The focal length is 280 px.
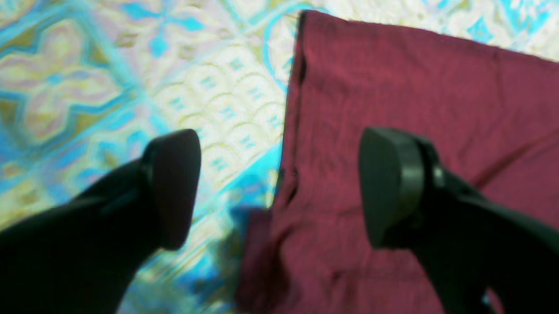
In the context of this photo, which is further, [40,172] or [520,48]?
[520,48]

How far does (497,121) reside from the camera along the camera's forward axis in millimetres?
290

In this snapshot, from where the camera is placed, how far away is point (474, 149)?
28.0 centimetres

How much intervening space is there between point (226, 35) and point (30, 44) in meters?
0.138

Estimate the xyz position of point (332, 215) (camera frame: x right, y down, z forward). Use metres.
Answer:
(0.046, 0.050, 0.240)

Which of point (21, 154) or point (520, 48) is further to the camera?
point (520, 48)

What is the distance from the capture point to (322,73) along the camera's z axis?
0.253 metres

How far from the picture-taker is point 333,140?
0.813ft

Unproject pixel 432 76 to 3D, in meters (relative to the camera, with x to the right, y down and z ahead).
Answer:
(0.152, -0.080, 0.278)

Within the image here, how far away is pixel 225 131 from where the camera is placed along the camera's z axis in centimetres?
22.9

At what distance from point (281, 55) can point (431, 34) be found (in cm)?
15.9

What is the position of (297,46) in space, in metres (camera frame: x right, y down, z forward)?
(0.017, -0.098, 0.251)

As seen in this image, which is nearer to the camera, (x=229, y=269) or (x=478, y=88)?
(x=229, y=269)

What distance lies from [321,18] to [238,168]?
6.10 inches

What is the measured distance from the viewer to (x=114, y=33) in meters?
0.221

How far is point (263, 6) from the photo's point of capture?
0.815 ft

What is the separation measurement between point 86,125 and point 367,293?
259mm

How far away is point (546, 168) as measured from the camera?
297 mm

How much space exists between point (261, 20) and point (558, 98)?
1.142ft

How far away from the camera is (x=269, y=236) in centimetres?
22.4

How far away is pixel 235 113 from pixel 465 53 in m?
0.249
